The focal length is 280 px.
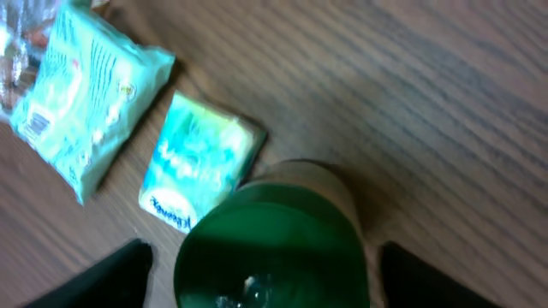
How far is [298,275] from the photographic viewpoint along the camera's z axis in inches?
3.32

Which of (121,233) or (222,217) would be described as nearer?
(222,217)

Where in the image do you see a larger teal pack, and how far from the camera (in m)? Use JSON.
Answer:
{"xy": [81, 94], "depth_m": 0.170}

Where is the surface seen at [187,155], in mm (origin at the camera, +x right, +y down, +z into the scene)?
(-46, 1, 151)

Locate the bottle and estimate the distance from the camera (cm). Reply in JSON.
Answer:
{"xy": [273, 231], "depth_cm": 8.5}

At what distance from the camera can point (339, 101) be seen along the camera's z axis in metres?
0.16

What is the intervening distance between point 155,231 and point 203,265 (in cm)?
12.3

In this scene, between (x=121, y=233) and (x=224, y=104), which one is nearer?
(x=224, y=104)

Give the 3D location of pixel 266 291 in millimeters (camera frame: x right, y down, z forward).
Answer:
(-2, 43, 87)

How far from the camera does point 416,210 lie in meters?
0.15

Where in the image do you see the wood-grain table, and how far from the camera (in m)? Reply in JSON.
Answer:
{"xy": [445, 102], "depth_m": 0.144}

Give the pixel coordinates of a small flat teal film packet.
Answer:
(199,162)

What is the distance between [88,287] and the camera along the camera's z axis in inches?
2.46

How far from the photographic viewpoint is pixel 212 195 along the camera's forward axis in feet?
0.49

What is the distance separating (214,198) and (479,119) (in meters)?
0.14

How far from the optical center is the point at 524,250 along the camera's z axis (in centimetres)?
14.2

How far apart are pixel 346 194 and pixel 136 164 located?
0.14 meters

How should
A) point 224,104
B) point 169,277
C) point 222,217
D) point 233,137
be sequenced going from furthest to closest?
1. point 169,277
2. point 224,104
3. point 233,137
4. point 222,217

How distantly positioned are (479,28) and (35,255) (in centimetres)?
34.4

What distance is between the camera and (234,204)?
0.09 metres

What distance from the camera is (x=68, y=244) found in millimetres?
217
